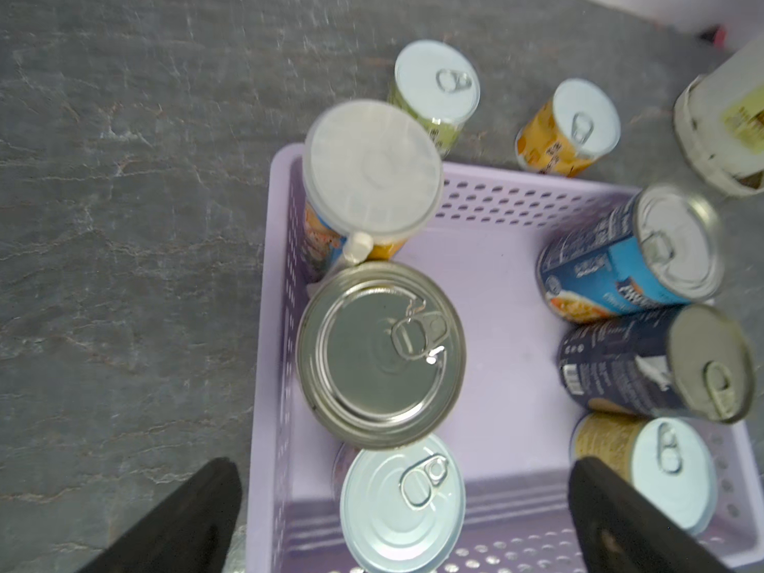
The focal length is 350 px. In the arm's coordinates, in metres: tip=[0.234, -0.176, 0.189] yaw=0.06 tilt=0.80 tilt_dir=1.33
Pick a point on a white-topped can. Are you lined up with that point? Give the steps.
White-topped can: pixel (403, 509)
Where the gripper would land, going straight down: (356, 441)
Offset right in the picture: about 0.038 m
Offset up in the picture: about -0.041 m
Picture right, in the arm's axes = (cos(yaw), sin(yaw)) = (cos(0.06), sin(0.06)) = (0.998, 0.060)
Picture up, in the arm's axes = (-sin(yaw), cos(yaw)) = (-0.060, 0.998)
Move = offset right * picture right + offset up * picture up = 0.038 * (0.998, 0.060) + (-0.041) * (-0.060, 0.998) = (0.040, -0.039) m
Target = tip + move = (0.234, -0.176) + (0.040, -0.039) = (0.274, -0.215) m
Distance to move = sqrt(0.040^2 + (-0.039)^2) = 0.056 m
Lined up (within 0.02 m)? 0.056 >= 0.02, so no
